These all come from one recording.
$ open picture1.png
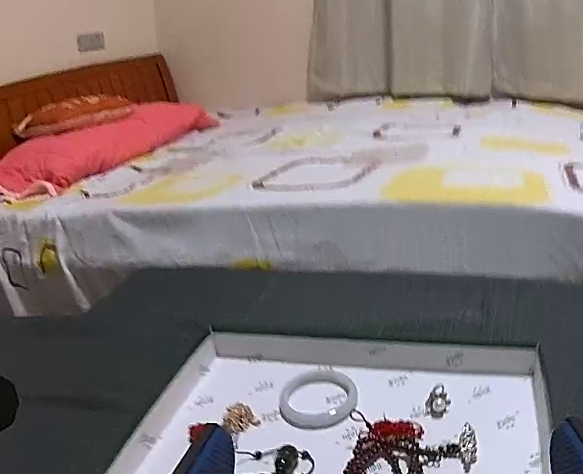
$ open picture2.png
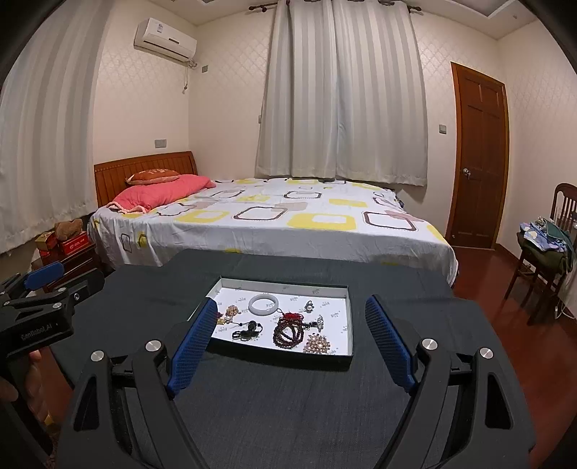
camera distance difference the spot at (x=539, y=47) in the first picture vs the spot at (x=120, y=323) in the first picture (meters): 1.00
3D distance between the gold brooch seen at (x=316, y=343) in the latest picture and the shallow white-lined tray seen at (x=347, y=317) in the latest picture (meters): 0.10
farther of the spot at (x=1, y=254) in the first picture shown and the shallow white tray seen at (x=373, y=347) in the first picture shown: spot at (x=1, y=254) in the first picture shown
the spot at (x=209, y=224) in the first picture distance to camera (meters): 0.81
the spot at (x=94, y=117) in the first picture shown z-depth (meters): 1.54
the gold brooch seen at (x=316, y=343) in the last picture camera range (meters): 0.38
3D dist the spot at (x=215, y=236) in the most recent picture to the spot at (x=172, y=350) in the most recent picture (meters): 0.82
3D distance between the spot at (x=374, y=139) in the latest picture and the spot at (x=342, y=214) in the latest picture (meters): 1.25
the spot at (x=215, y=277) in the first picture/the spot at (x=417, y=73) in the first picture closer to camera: spot at (x=215, y=277) in the first picture
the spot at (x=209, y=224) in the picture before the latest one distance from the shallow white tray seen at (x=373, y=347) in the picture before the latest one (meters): 0.45
